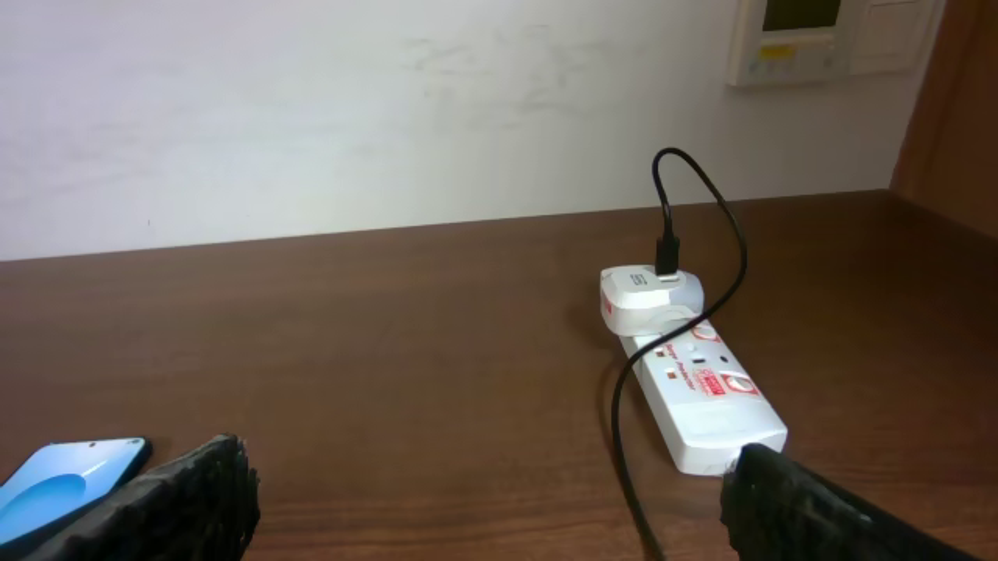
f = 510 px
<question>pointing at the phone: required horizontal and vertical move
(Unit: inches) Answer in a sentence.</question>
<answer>Move the gripper 10.1 inches to the left and 6.4 inches down.</answer>
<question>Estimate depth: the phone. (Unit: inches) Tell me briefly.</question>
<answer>11.9 inches or so.</answer>
